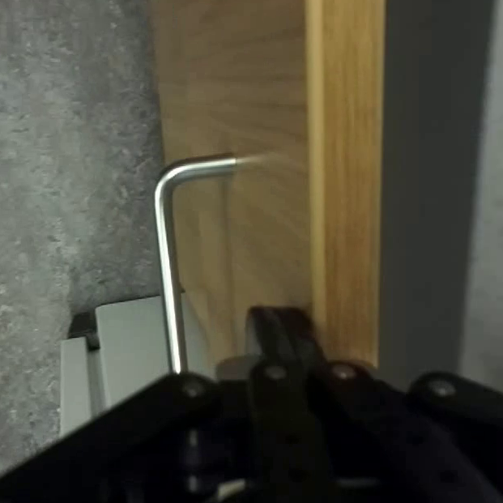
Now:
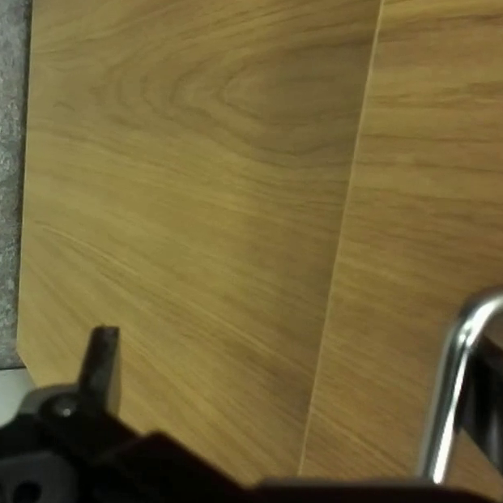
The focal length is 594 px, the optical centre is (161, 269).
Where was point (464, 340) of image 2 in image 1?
moved
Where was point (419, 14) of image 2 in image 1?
out of view
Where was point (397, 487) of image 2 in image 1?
on the gripper
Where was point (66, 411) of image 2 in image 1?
on the gripper
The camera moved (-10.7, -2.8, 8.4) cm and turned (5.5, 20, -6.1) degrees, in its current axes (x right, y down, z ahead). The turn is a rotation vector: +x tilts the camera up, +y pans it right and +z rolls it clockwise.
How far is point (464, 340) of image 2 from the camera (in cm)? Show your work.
Same point in image 1: it moved, so can't triangulate
Depth ≈ 14.7 cm
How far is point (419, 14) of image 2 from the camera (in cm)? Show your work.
Same point in image 1: out of view, so can't triangulate
Depth ≈ 18.5 cm
